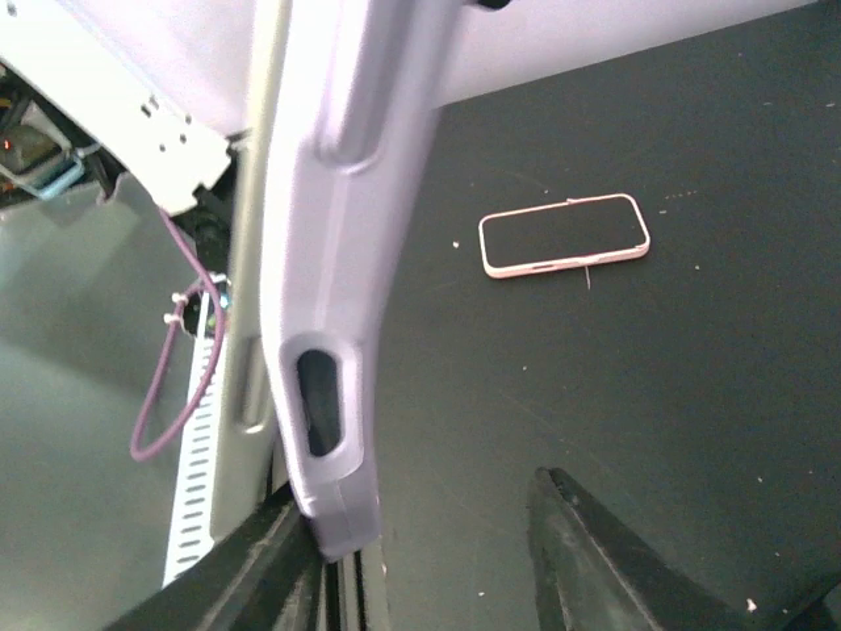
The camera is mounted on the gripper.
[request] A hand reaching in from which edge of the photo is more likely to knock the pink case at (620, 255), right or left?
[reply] Right
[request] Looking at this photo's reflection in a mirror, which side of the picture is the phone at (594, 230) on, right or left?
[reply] Left
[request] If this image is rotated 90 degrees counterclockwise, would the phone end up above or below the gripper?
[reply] Above
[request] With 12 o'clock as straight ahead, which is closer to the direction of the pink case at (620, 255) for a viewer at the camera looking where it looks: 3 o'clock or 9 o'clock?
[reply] 3 o'clock
